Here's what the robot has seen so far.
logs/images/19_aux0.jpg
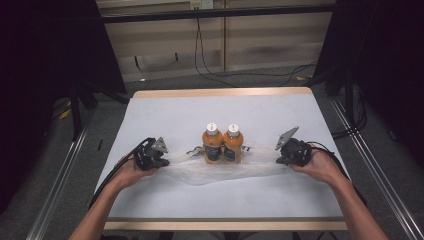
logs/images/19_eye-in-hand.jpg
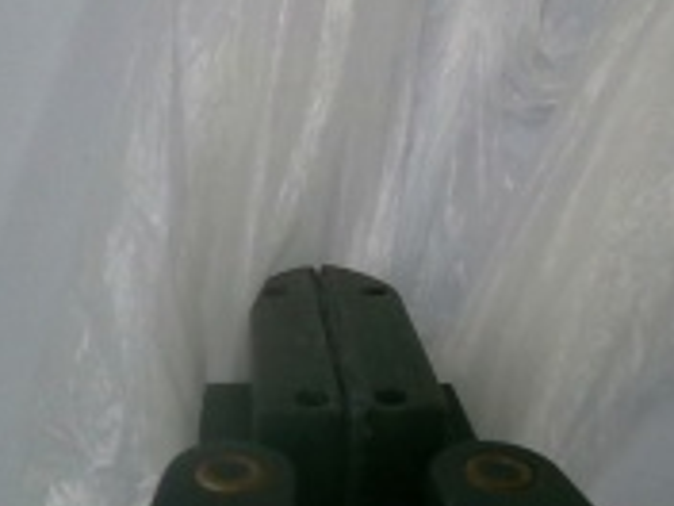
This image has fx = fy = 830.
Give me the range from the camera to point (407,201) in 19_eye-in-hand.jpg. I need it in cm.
12.2
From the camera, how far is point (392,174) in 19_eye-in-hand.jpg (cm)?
12.2
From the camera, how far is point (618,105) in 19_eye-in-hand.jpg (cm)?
12.2
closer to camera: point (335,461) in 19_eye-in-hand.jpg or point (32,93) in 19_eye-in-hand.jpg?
point (335,461) in 19_eye-in-hand.jpg
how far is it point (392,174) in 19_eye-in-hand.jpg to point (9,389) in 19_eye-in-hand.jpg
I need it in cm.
7.2
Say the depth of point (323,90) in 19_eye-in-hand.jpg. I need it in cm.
11.9
